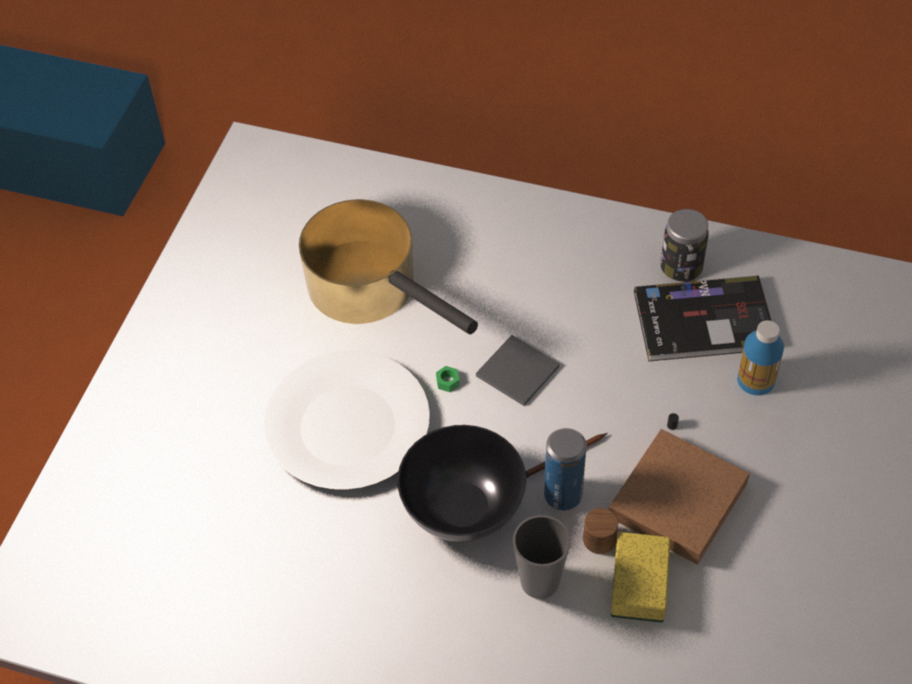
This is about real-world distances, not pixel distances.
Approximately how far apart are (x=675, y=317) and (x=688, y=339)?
44 millimetres

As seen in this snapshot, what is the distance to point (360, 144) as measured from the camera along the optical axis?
11.882ft

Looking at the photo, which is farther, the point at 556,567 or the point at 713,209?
the point at 713,209

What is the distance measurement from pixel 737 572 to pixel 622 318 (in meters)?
0.447

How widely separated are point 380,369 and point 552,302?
29.1 cm

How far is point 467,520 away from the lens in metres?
2.026

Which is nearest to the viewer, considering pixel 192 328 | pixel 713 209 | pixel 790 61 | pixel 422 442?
pixel 422 442

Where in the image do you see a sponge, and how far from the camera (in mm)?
(641,577), 1929 mm

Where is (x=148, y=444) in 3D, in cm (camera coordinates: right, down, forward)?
(-44.0, 14.6, 211.8)

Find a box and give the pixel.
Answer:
(679, 495)

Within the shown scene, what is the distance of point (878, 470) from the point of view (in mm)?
2062

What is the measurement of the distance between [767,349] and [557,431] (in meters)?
0.338

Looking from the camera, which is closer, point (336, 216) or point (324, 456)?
point (324, 456)

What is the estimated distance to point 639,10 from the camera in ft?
12.747

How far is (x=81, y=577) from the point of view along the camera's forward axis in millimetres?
1993

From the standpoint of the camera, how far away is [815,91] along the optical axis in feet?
12.106

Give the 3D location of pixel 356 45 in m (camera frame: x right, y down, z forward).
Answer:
(-0.259, -0.768, 3.833)

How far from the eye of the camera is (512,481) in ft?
6.650

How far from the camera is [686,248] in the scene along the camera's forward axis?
7.221ft
